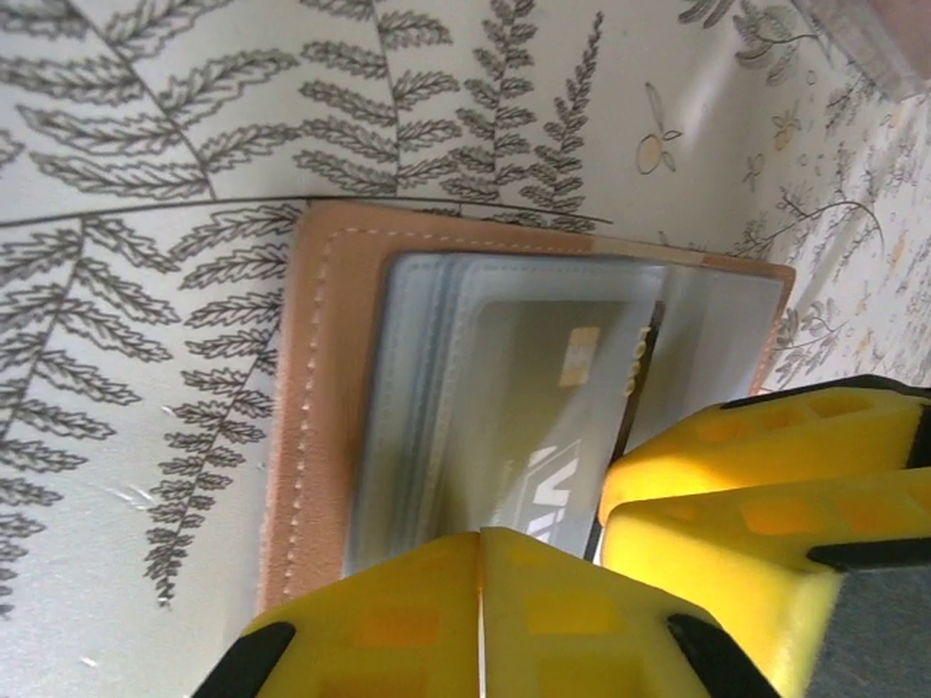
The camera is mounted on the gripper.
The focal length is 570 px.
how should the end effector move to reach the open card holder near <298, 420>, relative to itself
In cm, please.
The open card holder near <298, 420> is 2.5 centimetres to the left, 3.0 centimetres up and 0.5 centimetres back.
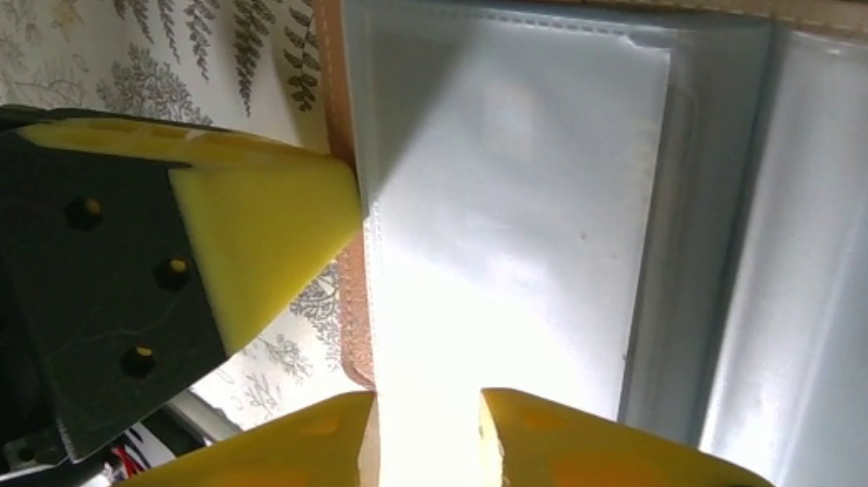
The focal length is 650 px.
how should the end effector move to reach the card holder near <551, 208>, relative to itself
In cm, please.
The card holder near <551, 208> is 1.9 centimetres to the right, 2.4 centimetres up and 1.9 centimetres forward.
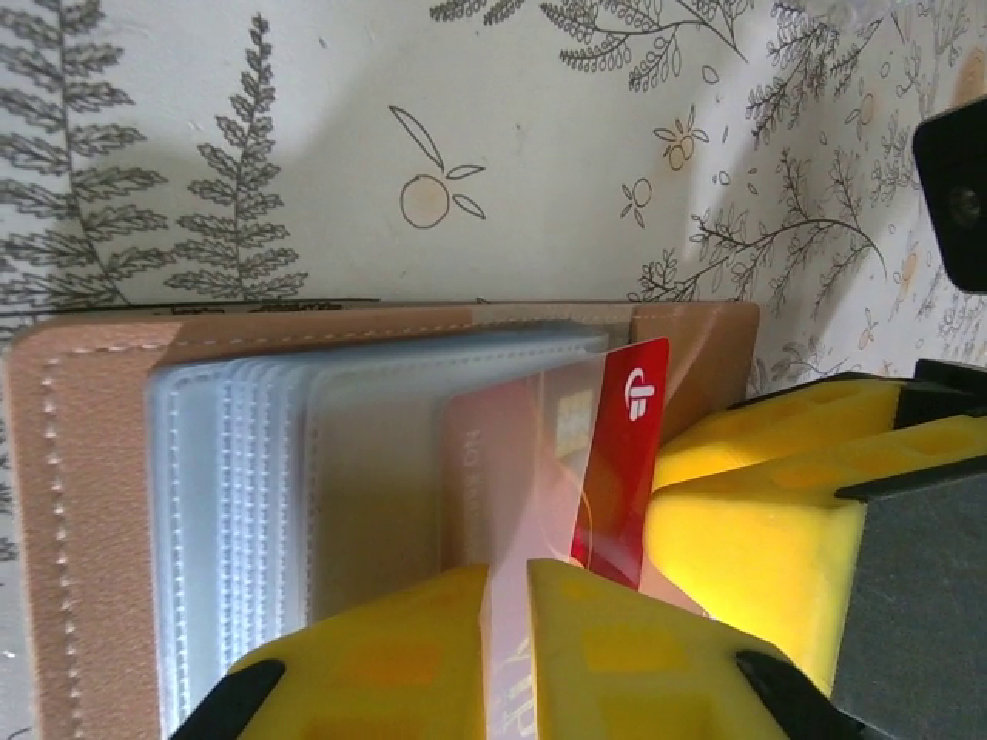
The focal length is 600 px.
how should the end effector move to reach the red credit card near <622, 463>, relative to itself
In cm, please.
The red credit card near <622, 463> is 2.1 centimetres to the right, 0.7 centimetres up and 2.5 centimetres forward.
